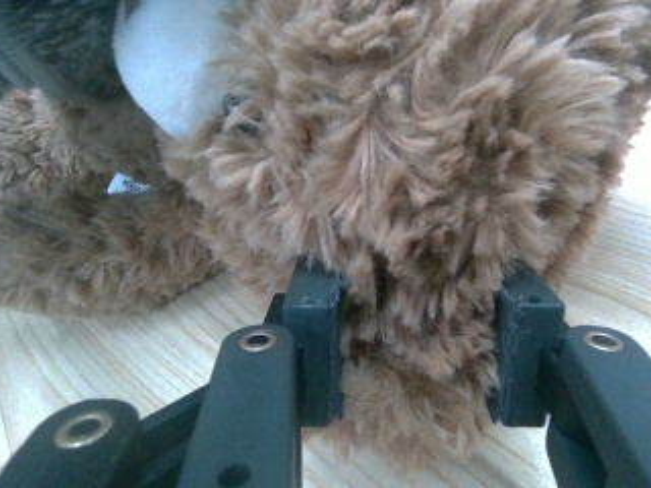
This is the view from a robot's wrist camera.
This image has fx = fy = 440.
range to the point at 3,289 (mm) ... 166
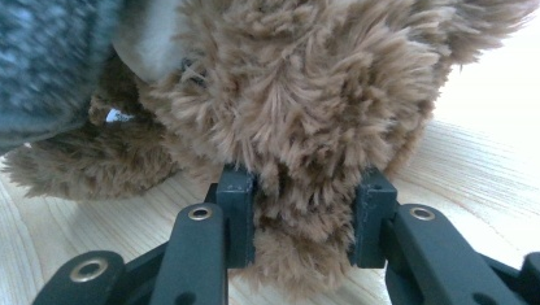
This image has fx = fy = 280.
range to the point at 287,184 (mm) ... 78
